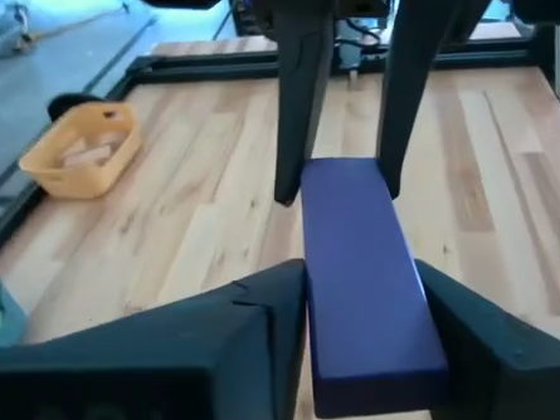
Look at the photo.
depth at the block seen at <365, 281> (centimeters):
9
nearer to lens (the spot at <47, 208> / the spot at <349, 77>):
spot at <47, 208>
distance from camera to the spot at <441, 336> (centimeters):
8
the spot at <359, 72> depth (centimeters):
71
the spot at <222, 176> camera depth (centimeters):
57
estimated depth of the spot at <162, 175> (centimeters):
59
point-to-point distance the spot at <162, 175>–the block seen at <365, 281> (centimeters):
54
